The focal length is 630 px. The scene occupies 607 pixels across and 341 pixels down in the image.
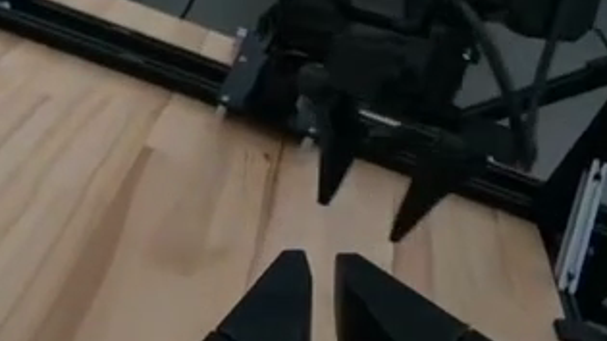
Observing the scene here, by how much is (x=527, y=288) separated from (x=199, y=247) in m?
0.361

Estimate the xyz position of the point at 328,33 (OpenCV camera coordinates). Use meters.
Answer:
(0.025, -0.140, 0.647)

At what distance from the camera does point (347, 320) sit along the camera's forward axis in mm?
95

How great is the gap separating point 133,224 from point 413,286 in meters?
0.277

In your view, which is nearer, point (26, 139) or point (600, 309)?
point (26, 139)

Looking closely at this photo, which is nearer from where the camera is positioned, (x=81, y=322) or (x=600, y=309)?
(x=81, y=322)

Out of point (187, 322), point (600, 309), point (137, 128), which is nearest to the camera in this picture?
point (187, 322)

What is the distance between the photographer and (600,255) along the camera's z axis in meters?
0.790

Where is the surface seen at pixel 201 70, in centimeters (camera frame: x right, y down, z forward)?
(-12.7, -12.3, 76.6)

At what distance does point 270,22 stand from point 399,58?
0.341 meters

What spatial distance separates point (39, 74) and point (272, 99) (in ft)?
0.858

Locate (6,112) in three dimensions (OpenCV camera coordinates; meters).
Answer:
(-0.297, -0.058, 0.607)

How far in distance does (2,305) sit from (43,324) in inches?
1.33

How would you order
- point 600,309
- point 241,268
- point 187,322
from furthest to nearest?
point 600,309
point 241,268
point 187,322

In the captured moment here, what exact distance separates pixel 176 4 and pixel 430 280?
2445mm

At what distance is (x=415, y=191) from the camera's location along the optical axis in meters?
0.434

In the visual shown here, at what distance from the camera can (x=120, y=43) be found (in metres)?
0.755

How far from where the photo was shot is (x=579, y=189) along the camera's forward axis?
736mm

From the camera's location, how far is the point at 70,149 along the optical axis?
59.8 cm

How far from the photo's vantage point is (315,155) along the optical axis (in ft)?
2.411

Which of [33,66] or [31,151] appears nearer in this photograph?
[31,151]

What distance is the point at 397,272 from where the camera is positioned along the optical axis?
62.7cm

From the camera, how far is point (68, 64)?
70.7 centimetres
